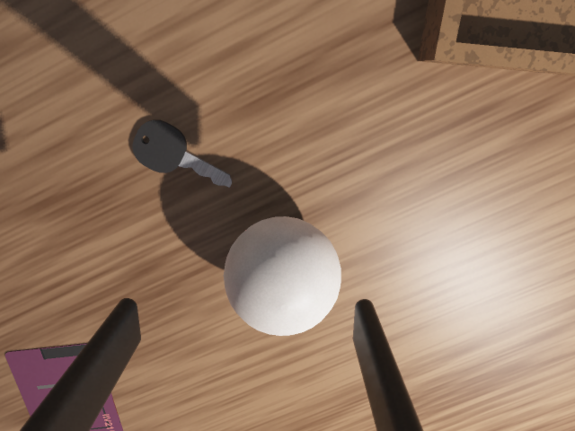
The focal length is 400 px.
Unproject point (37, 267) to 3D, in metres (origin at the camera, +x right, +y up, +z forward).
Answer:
(-0.137, -0.028, 0.217)

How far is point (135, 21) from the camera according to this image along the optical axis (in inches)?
7.02

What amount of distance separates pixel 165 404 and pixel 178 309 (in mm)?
72

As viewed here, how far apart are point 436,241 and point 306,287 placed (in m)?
0.095

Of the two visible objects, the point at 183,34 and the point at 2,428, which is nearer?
the point at 183,34

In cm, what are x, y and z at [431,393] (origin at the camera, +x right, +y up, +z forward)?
(9.5, -11.7, 26.0)

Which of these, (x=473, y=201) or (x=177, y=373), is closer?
(x=473, y=201)

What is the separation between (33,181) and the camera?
0.660 ft

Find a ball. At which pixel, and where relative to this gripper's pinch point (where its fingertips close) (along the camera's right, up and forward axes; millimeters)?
(282,276), offset (12, 12, 24)

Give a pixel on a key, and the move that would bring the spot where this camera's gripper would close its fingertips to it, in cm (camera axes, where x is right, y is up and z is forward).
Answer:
[172,152], offset (-4.3, 6.9, 5.4)

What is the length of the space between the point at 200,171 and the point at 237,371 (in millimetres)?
129

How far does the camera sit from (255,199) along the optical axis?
0.687ft

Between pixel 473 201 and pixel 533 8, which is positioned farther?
pixel 473 201

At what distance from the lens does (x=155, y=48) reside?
0.182m

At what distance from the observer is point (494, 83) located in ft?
0.637

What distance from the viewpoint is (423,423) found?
0.269m

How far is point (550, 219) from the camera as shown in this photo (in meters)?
0.221

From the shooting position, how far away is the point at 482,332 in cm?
24.5

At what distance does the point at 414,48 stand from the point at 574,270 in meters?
0.162

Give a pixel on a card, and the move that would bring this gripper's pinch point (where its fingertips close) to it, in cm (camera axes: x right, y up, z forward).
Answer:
(46, 372), offset (-13.2, -5.8, 9.9)
